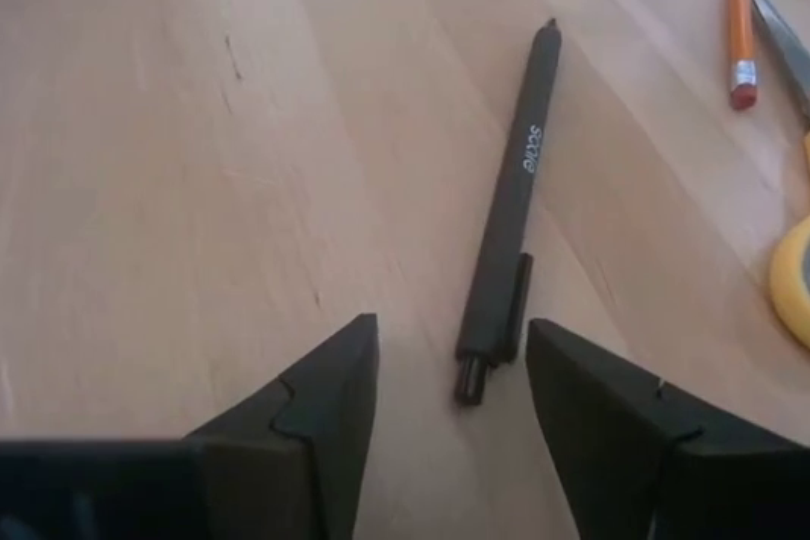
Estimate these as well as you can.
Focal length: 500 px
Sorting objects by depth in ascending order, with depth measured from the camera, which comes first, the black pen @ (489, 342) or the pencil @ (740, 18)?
the black pen
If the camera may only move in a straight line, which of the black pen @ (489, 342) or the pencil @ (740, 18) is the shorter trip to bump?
the black pen
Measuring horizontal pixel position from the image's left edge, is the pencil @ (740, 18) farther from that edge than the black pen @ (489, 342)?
yes
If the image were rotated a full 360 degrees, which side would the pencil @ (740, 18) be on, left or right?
right
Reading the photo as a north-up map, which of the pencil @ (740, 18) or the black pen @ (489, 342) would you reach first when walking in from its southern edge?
the black pen
